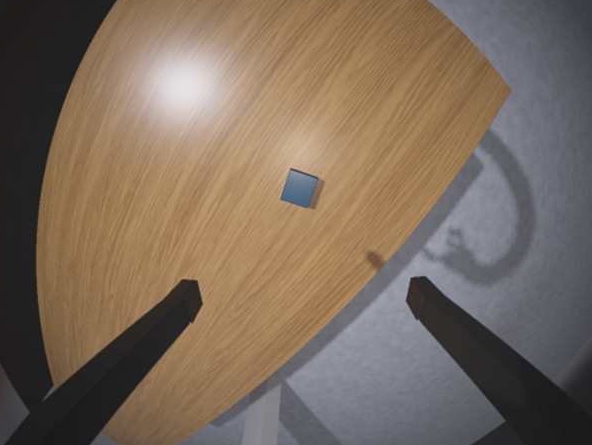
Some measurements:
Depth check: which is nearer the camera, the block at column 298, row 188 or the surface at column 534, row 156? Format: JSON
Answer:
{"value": "block at column 298, row 188"}
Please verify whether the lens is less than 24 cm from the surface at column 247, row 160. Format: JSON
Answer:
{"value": false}
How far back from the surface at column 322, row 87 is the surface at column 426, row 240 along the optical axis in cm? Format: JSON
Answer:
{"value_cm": 83.4}
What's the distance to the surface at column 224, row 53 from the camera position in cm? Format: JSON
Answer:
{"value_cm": 26.3}
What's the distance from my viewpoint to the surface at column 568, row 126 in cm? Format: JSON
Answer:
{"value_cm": 85.0}
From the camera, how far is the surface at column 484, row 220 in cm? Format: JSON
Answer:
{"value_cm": 106.9}
